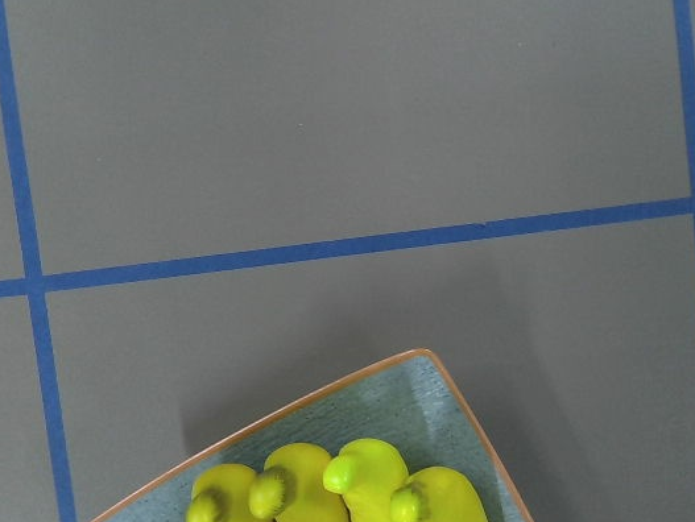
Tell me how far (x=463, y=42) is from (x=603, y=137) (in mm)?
102

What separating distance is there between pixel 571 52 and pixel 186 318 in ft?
0.926

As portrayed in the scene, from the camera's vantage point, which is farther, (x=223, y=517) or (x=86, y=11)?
(x=86, y=11)

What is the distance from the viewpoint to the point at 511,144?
1.223 ft

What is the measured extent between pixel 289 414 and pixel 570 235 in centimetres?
20.1

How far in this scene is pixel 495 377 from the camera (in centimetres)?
37.4

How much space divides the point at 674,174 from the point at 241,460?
304mm

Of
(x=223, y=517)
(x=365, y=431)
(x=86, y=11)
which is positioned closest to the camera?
(x=223, y=517)

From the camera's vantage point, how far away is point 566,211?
0.374m

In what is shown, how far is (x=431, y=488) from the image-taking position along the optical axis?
27.1 centimetres

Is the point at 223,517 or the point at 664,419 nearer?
the point at 223,517

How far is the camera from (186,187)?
368mm

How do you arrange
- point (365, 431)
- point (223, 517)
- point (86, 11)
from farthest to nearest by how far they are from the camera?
point (86, 11)
point (365, 431)
point (223, 517)

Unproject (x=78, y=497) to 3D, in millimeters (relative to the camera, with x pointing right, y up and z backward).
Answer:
(-164, -145, -368)

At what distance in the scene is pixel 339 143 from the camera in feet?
1.215

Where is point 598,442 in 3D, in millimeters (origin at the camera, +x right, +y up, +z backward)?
(155, -113, -376)

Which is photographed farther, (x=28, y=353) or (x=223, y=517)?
(x=28, y=353)

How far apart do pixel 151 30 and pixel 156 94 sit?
0.122 feet

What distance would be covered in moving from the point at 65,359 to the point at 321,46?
0.243 meters

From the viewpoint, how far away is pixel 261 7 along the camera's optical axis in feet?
1.209

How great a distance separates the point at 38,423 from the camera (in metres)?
0.367

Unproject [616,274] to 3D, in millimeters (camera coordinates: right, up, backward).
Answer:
(165, -9, -375)

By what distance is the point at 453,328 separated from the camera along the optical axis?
37.3 centimetres
